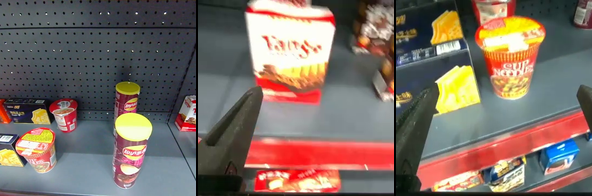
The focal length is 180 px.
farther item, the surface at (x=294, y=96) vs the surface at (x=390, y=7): surface at (x=390, y=7)
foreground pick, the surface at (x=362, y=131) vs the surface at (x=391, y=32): surface at (x=362, y=131)
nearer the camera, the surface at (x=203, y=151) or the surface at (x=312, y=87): surface at (x=203, y=151)
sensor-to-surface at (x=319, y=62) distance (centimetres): 25.7
